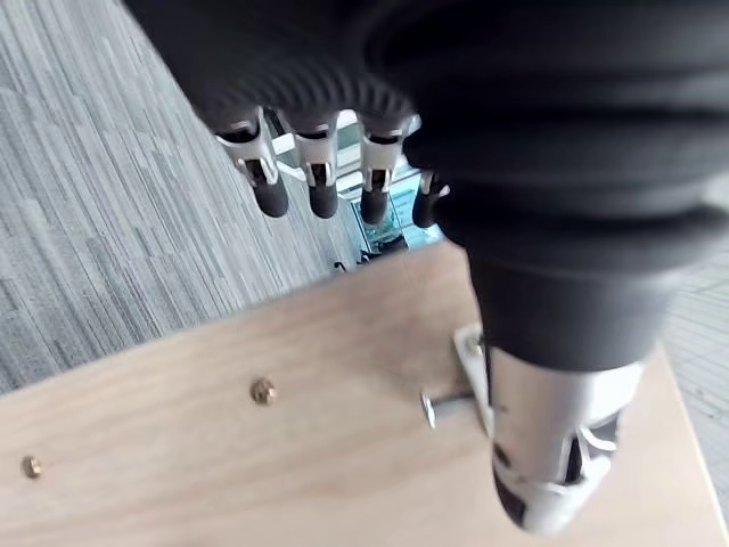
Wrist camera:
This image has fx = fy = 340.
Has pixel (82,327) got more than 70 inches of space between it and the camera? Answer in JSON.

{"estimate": false}

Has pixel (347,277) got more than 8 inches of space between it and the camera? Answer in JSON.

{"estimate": false}

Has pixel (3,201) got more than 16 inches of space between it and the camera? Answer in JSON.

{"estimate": true}

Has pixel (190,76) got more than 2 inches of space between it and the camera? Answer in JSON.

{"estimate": true}

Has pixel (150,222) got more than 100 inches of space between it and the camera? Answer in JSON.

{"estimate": false}

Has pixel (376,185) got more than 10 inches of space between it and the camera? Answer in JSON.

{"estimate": false}

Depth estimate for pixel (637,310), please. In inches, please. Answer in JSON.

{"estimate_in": 1.9}

